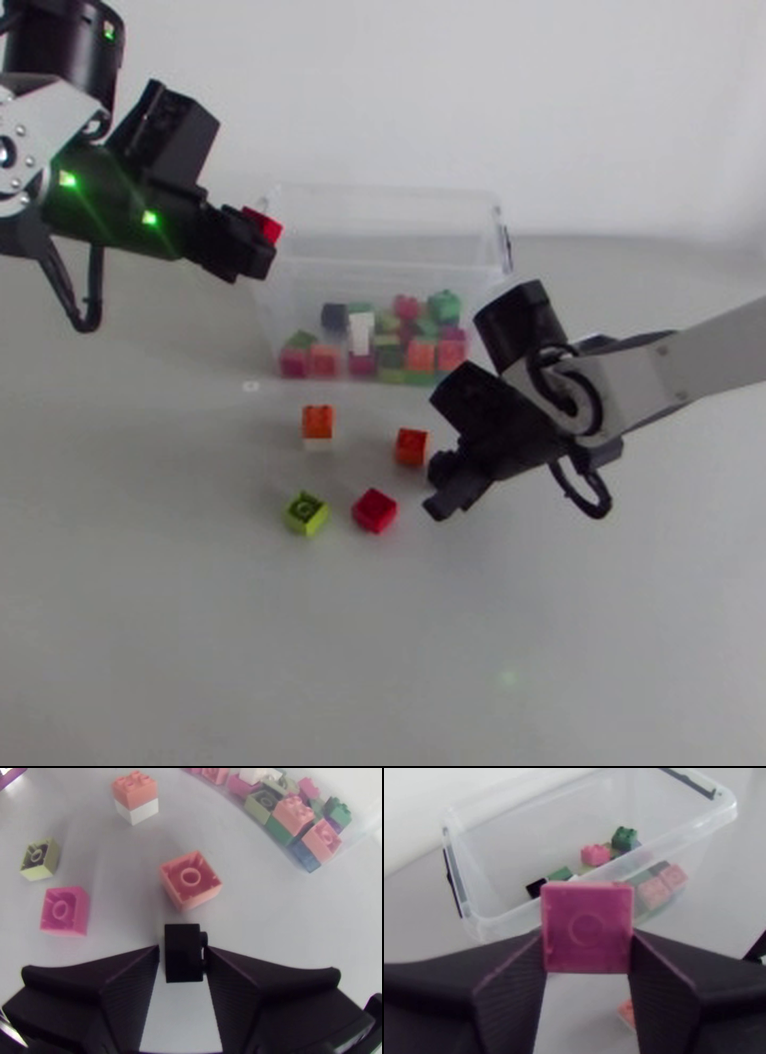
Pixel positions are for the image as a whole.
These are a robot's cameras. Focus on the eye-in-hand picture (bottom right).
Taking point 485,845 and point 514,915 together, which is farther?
point 485,845

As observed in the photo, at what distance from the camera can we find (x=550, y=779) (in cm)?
30.4

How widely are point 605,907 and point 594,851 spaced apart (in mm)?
309

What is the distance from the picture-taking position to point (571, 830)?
0.37 metres

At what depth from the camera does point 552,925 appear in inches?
3.70

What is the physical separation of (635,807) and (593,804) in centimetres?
7.3

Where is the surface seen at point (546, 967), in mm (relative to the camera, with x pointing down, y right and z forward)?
(20, -10, 98)

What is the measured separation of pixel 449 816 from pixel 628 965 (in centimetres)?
26.3

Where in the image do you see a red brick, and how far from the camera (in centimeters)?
[588, 926], 9.2 centimeters

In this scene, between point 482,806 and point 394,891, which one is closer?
point 482,806

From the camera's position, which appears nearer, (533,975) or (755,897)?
(533,975)

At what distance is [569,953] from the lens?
96 millimetres

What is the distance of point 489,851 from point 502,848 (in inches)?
0.65

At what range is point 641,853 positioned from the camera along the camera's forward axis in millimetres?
207

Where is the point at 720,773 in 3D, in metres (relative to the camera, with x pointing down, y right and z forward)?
(-0.340, 0.375, 0.573)

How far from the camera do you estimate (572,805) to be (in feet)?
1.13

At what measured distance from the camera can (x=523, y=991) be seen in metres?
0.08

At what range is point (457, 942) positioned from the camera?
38.4 centimetres
